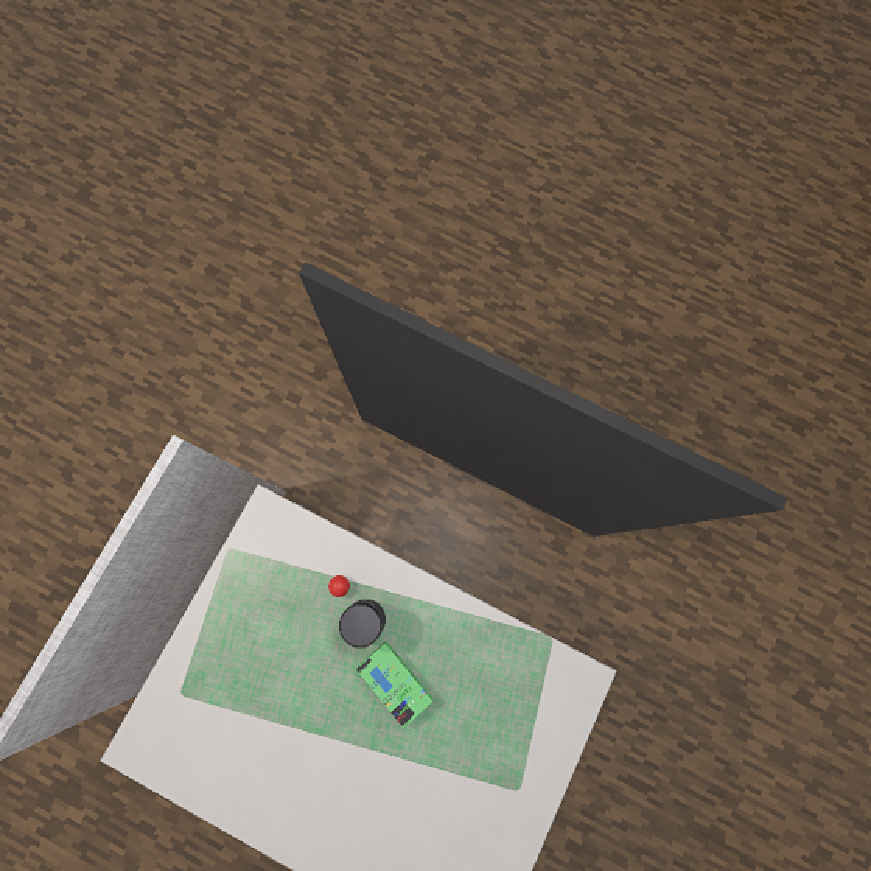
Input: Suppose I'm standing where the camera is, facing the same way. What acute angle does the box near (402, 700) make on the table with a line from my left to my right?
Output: Approximately 49°
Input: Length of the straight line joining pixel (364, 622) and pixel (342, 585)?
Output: Approximately 105 mm
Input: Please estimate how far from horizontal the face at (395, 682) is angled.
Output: Approximately 0°
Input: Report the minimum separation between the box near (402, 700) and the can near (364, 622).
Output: Approximately 17 mm
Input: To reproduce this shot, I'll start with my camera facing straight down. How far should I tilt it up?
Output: Approximately 11°
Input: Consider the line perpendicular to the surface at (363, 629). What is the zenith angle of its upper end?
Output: Approximately 0°
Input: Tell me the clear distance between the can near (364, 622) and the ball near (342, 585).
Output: Approximately 22 mm
